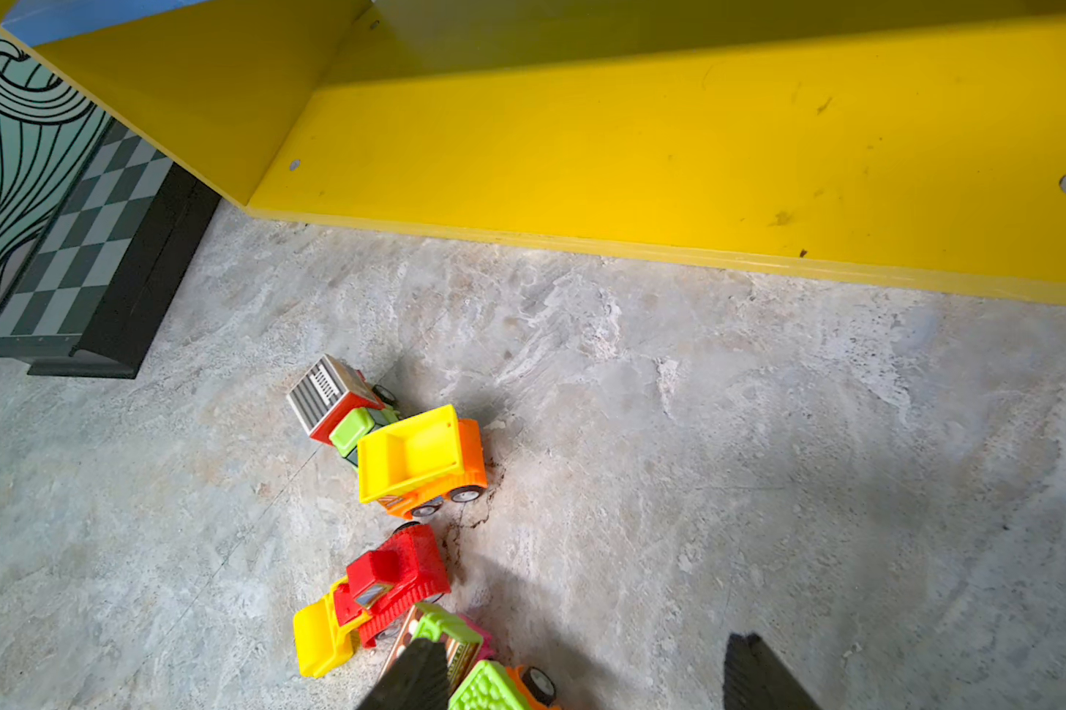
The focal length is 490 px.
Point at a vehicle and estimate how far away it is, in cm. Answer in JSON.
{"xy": [423, 457], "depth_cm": 19.9}
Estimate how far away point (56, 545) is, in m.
0.31
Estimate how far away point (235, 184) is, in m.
0.34
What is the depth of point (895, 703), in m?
0.14
